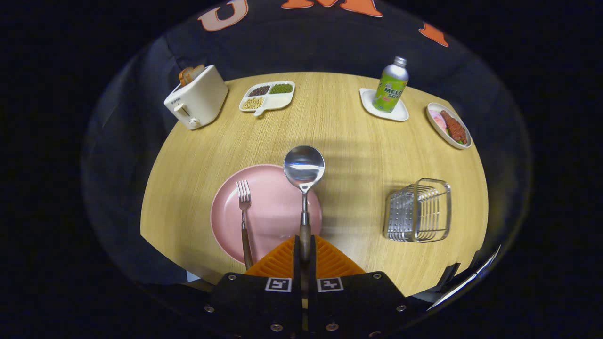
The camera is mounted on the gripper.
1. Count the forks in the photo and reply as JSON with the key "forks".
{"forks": 1}
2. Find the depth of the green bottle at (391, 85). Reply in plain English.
The distance between the lens and the green bottle at (391, 85) is 0.249 metres.
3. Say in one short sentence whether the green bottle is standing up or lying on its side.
The green bottle is standing up.
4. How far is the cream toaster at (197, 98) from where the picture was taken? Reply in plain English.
Along the camera's viewing axis, the cream toaster at (197, 98) is 0.271 metres out.
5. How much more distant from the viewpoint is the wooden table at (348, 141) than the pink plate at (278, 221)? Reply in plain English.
From the camera, the wooden table at (348, 141) is more distant than the pink plate at (278, 221) by 0.056 metres.
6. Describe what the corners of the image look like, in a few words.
Dark, almost completely black
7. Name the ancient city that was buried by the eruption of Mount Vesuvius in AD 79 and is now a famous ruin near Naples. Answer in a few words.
Pompeii
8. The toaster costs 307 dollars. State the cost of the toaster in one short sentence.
The toaster costs 307 dollars.
